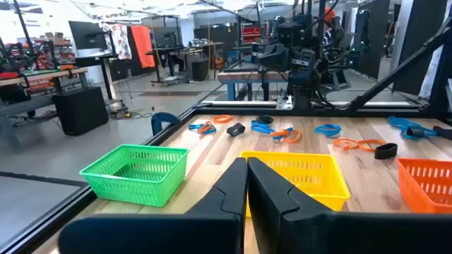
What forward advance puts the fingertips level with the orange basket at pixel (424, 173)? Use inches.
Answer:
7.3 in.
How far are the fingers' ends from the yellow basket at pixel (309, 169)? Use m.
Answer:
0.300 m.
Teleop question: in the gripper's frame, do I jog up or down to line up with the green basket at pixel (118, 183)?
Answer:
Down.
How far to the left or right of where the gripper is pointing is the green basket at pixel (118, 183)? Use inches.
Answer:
Left: 7.2 in.
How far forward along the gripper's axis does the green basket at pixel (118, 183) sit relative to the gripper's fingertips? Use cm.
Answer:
21.2 cm.
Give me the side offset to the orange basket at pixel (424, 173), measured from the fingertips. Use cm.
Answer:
Right: 27.1 cm.
